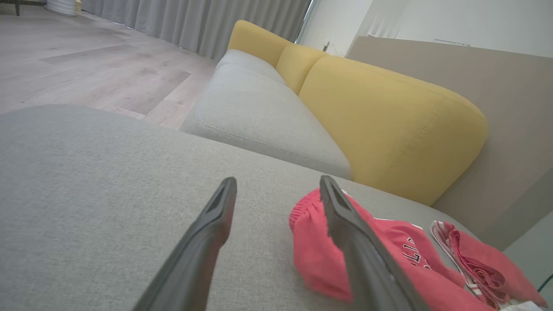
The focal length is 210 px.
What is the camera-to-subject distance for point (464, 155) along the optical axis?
65.7 cm

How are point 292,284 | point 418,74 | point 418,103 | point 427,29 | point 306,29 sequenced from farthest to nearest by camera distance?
point 306,29 → point 427,29 → point 418,74 → point 418,103 → point 292,284

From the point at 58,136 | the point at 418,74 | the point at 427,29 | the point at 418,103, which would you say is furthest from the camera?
the point at 427,29

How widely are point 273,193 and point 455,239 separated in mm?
349

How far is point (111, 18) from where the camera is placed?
112.22 inches

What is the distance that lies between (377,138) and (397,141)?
0.079 meters

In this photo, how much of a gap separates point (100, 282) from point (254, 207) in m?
0.171

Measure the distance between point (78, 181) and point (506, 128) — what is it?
105.0cm

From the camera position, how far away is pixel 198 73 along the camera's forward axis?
90.72 inches

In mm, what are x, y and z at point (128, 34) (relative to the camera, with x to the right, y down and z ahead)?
(-1857, -1643, 2567)

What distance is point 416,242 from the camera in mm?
300

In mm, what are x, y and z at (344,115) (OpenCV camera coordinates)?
(302, -220, 945)

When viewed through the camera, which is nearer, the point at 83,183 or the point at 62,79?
the point at 83,183

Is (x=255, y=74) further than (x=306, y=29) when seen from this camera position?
No

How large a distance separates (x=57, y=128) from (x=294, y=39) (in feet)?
12.156

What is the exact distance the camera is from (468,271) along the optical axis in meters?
0.338

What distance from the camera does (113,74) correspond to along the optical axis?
4.620ft

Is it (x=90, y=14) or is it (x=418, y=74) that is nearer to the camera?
(x=418, y=74)

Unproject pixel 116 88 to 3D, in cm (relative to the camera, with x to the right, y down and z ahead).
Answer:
(-97.4, -46.4, 124.9)

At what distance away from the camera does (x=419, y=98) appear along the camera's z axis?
0.633 meters

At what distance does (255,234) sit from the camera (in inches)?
9.79

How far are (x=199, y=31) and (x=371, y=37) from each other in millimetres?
2687

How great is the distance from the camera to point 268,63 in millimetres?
2422
